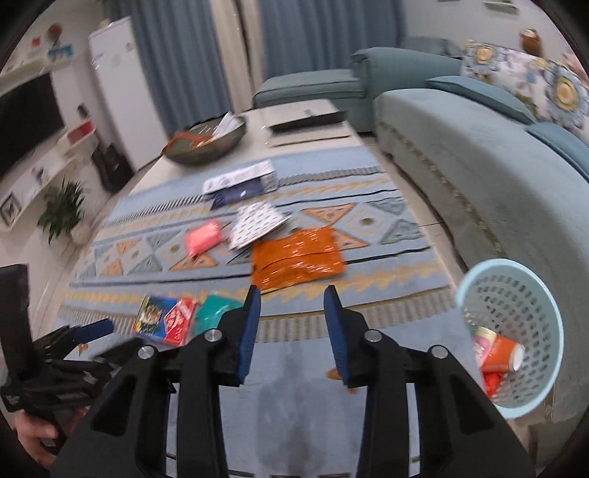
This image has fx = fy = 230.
[request] How far back from the lens is pixel (x=349, y=379)?
[reply] 2.5 in
[request] Measure how far pixel (x=415, y=61) and pixel (x=291, y=286) are from each other.
[reply] 56.3 in
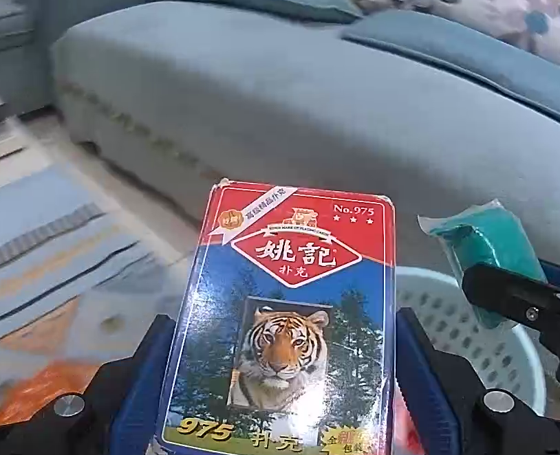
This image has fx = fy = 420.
[request] How far back from the lens is pixel (x=159, y=163)?
[reply] 38.3 in
[request] Measure how far pixel (x=295, y=213) and pixel (x=299, y=25) are from each other.
[reply] 38.2 in
